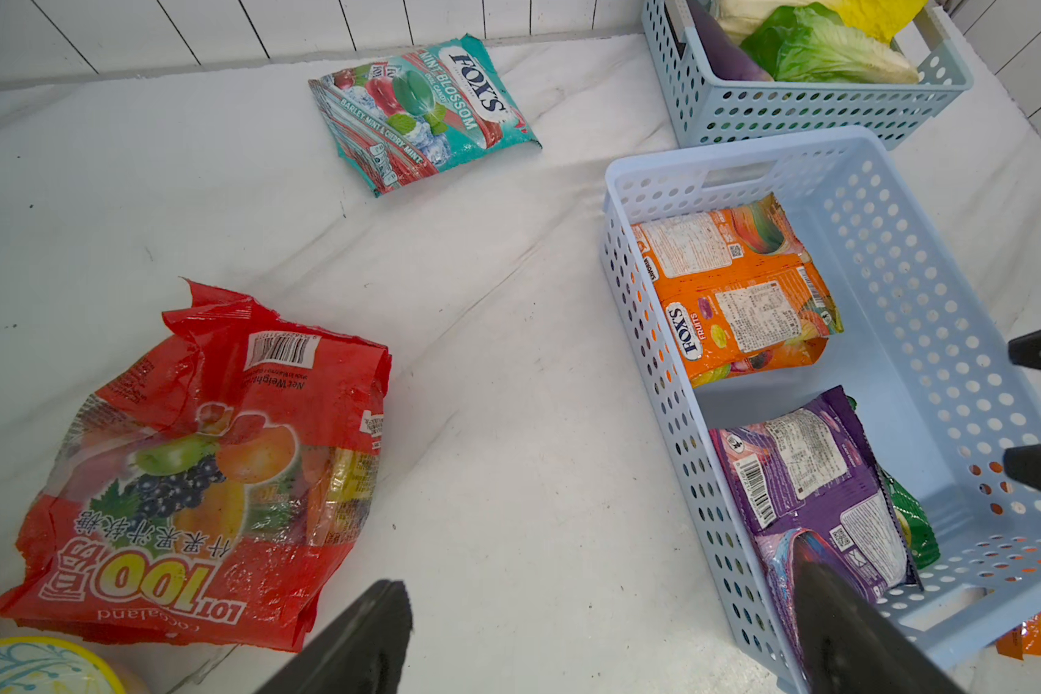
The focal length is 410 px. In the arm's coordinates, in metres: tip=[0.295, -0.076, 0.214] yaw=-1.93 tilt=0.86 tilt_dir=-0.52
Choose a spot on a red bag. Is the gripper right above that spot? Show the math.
Red bag: pixel (206, 462)
Going straight down, the gripper lands at: (525, 555)
Gap right in the picture ≈ -0.166 m
Gap up in the picture ≈ 0.043 m
Picture right, in the arm's axes = (cos(yaw), sin(yaw)) = (cos(-1.93), sin(-1.93)) = (-0.352, -0.936)
Picture up, in the arm's axes = (-sin(yaw), cos(yaw)) = (0.936, -0.352)
Move = gap right × picture right + gap up × picture up = -0.166 × (-0.352, -0.936) + 0.043 × (0.936, -0.352) = (0.099, 0.140) m
New position = tip + move = (0.295, -0.076) + (0.099, 0.140) = (0.394, 0.064) m
Length of the move = √(0.099² + 0.140²) = 0.171 m
Lined up (within 0.02 m)? 0.171 ≥ 0.02, so no
